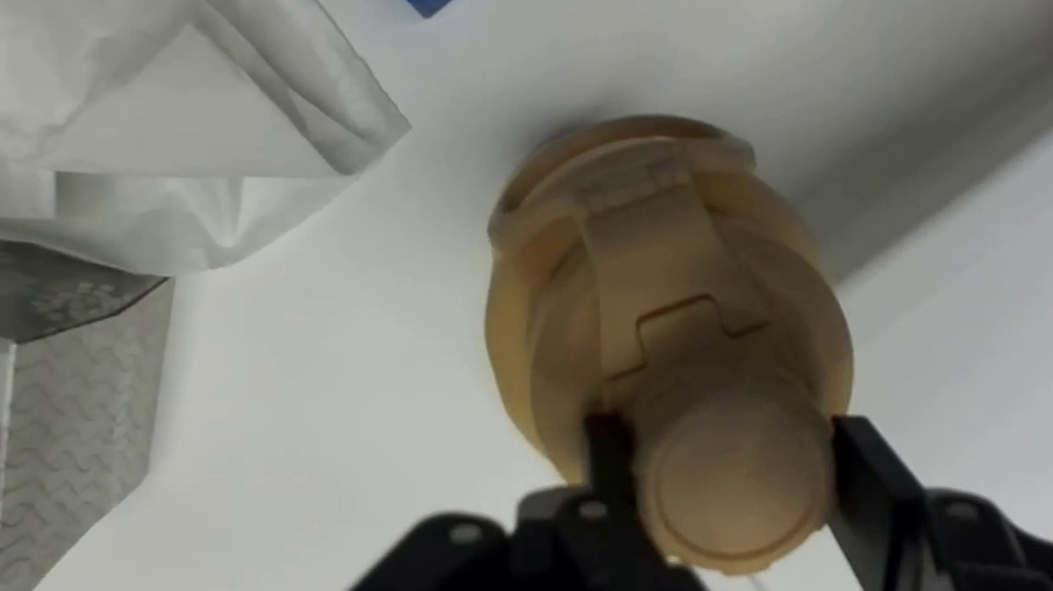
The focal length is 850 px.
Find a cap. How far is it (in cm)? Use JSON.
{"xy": [736, 501], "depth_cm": 15.1}
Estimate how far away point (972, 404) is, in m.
0.314
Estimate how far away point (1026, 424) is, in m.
0.317
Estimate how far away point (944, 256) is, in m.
0.296
